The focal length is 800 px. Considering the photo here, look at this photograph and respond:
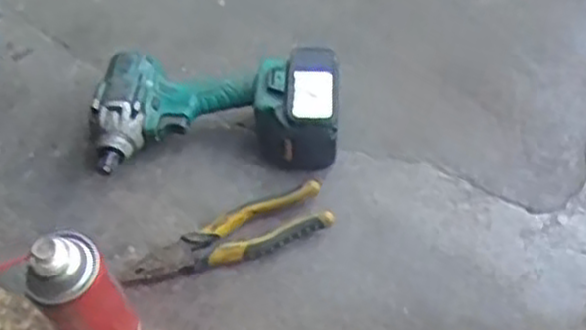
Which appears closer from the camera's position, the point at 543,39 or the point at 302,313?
the point at 302,313

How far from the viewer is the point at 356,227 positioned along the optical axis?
2.513ft

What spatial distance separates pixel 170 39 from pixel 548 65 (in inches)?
17.18

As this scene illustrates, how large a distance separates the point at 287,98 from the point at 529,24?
0.348 metres

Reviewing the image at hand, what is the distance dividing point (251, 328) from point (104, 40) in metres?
0.392

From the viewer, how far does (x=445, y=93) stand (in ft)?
2.829

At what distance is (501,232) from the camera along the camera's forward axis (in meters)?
0.748

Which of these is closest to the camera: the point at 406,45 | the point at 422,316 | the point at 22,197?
the point at 422,316

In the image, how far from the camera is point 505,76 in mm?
903

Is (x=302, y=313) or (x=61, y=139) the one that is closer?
(x=302, y=313)

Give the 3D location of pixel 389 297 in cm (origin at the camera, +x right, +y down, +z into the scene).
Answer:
(8.7, 11.9, 71.1)

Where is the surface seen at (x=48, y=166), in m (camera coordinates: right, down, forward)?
(-0.244, 0.002, 0.806)

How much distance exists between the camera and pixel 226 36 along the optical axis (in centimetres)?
91.6

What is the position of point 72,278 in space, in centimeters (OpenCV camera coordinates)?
(-16.0, 8.3, 58.7)

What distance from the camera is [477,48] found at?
0.916 metres

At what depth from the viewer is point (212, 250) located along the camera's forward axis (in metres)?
0.732

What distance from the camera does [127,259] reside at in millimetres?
749

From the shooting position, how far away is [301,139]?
2.529ft

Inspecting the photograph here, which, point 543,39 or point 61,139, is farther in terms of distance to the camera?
point 543,39

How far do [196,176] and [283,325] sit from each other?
0.602ft

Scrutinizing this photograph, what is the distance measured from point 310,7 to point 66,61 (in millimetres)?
284

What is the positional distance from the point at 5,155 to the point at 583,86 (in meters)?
0.628

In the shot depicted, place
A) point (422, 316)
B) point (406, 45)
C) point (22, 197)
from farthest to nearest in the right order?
point (406, 45), point (22, 197), point (422, 316)
